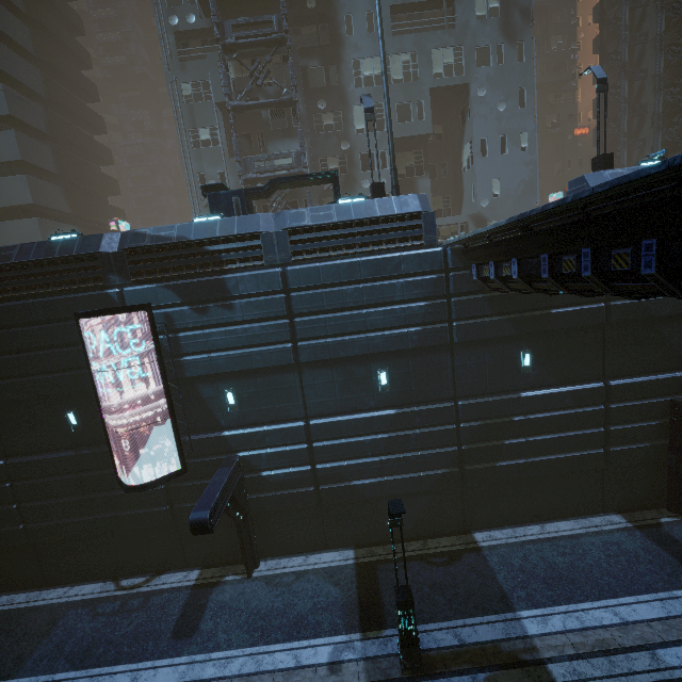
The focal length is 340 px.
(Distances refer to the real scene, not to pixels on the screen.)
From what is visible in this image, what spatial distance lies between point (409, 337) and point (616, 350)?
8328 millimetres

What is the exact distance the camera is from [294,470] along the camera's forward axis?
13.8 meters

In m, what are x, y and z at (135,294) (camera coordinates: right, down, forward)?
(-7.48, -1.69, 12.44)

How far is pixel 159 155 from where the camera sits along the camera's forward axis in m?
52.0

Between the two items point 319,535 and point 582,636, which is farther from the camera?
point 319,535

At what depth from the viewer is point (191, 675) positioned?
10414mm

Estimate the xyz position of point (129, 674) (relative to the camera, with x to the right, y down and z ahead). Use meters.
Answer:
(-6.61, 10.41, 10.66)

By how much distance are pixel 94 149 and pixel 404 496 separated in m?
40.7

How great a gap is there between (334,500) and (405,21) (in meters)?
30.8

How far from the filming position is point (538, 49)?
46719mm

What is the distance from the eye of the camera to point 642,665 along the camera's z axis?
9.22 m

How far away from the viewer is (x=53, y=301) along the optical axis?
12398 millimetres

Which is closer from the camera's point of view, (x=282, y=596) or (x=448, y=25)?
(x=282, y=596)

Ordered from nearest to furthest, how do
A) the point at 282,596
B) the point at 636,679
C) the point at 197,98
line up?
1. the point at 636,679
2. the point at 282,596
3. the point at 197,98

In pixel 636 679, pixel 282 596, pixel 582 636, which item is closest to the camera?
pixel 636 679

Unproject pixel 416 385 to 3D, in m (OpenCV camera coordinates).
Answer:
(2.98, 1.75, 13.52)

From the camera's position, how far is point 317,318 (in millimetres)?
12758

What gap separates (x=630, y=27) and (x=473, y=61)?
22666mm

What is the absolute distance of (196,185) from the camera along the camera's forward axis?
82.6ft

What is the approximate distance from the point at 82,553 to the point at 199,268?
513 inches

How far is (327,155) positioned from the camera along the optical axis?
25094 mm

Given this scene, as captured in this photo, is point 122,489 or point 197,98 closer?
point 122,489

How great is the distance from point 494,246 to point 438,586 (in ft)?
38.9
